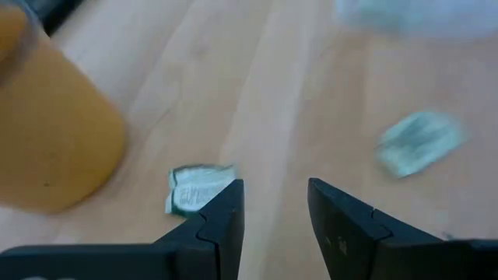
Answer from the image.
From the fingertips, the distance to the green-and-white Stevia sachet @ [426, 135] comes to 11.3 cm.
